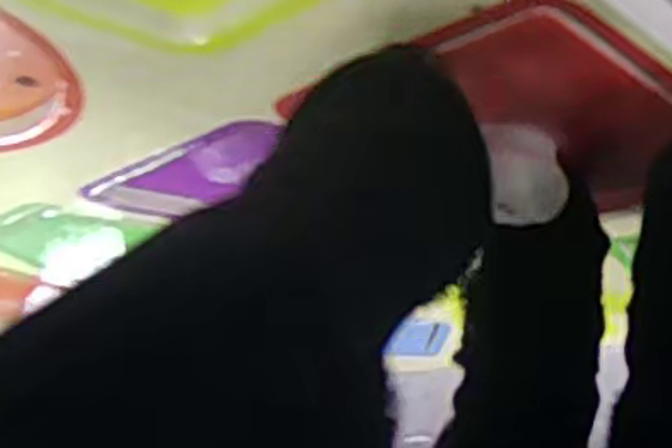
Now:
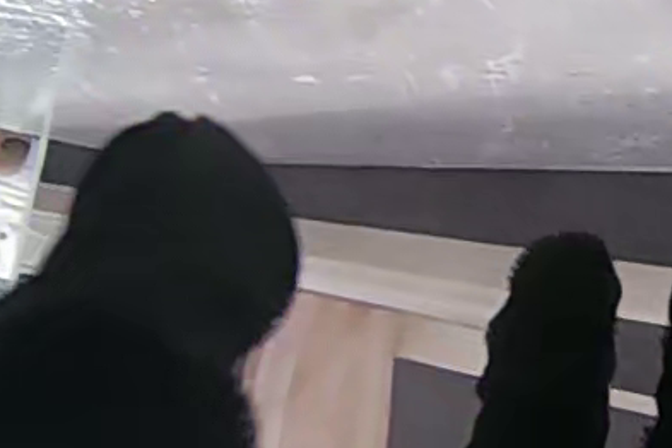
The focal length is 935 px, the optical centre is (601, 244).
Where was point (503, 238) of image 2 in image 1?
out of view
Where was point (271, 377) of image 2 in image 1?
out of view
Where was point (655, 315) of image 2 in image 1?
out of view
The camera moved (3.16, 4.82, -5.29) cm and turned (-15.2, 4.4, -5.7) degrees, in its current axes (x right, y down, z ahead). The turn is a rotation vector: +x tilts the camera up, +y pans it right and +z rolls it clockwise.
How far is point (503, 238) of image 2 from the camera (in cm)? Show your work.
Same point in image 1: out of view, so can't triangulate
Estimated depth ≈ 67.8 cm
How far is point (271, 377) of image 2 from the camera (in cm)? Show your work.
Same point in image 1: out of view, so can't triangulate
Estimated depth ≈ 81.4 cm
